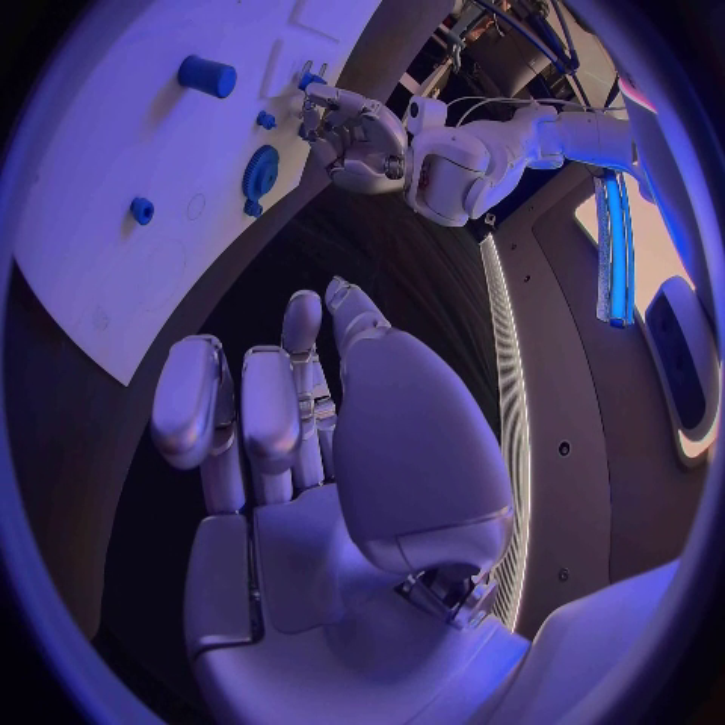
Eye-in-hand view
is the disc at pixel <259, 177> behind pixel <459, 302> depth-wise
no
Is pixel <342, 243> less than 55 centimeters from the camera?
no
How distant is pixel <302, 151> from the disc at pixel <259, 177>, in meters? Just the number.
0.135
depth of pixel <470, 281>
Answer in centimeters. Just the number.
171.2
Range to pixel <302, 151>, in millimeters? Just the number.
268
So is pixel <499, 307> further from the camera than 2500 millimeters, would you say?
no
